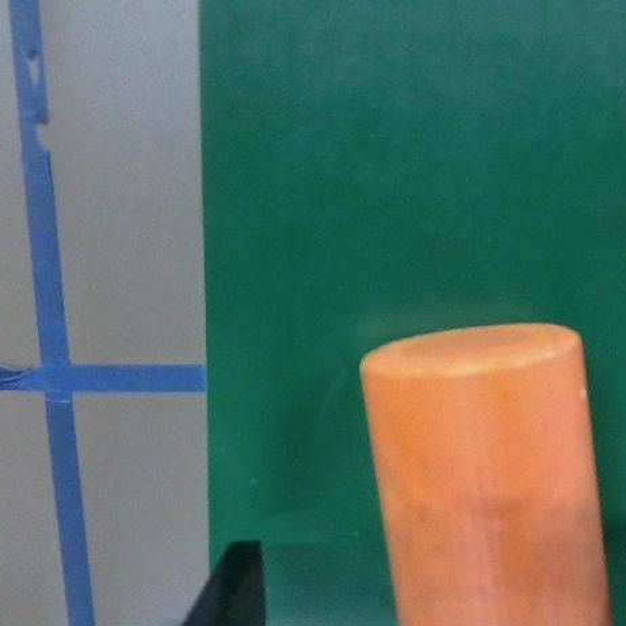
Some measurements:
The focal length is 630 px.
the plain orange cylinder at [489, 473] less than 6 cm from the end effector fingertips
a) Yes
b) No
a
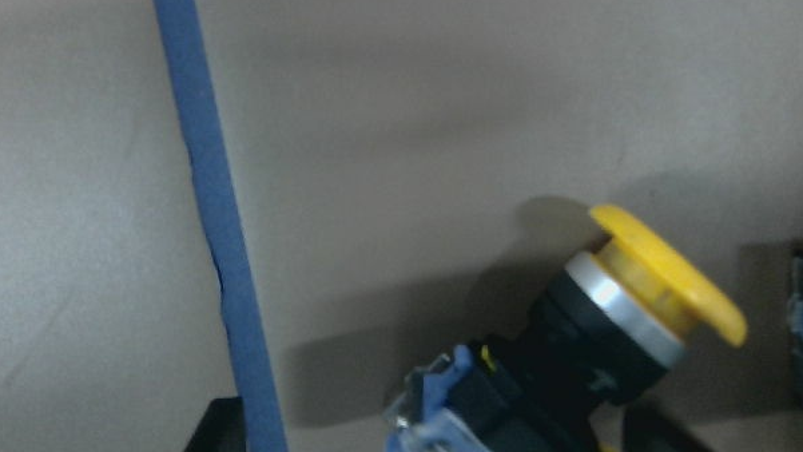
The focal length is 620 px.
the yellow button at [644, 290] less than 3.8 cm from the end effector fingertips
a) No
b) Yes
a
